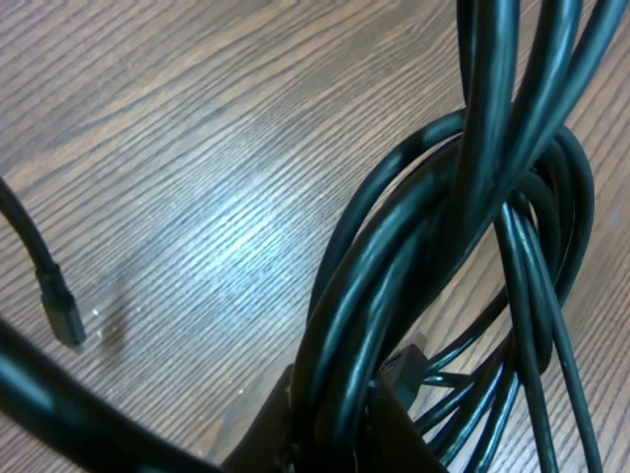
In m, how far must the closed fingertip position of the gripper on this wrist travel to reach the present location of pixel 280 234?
0.147

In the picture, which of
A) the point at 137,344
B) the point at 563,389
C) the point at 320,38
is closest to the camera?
the point at 137,344

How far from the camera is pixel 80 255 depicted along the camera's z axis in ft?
0.722

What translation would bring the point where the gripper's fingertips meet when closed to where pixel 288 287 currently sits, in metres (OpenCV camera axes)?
(-0.019, -0.007, 0.134)

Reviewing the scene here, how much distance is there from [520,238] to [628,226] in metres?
0.229

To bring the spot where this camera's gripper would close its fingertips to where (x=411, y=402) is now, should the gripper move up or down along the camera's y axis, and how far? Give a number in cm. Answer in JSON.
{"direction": "down", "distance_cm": 4.9}

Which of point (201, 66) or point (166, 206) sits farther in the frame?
point (201, 66)

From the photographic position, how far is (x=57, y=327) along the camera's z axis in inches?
8.23

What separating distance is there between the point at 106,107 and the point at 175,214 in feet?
0.239

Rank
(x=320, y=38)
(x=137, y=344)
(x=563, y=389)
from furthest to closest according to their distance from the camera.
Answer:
(x=320, y=38)
(x=563, y=389)
(x=137, y=344)

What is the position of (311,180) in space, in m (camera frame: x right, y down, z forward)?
(-0.001, -0.032, 0.245)

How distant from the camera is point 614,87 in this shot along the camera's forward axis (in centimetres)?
29.4

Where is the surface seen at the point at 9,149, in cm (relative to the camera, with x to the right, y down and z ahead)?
(-15.7, -4.5, 22.9)

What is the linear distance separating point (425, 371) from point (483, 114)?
17.8cm

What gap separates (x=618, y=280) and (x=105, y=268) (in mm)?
298

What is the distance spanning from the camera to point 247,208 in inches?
9.32

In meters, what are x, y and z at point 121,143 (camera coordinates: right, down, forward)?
(-0.104, -0.050, 0.237)

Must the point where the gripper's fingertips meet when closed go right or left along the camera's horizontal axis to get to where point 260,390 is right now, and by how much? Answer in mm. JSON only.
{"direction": "left", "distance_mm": 32}

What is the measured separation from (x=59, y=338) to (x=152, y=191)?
0.084 metres

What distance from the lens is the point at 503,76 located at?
66 mm

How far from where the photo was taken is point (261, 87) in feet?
0.843

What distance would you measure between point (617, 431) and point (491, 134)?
0.823 feet

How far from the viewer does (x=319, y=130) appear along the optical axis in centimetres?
25.4

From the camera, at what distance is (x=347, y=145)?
10.01 inches

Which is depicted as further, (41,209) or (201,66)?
(201,66)

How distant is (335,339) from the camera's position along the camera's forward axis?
0.240ft
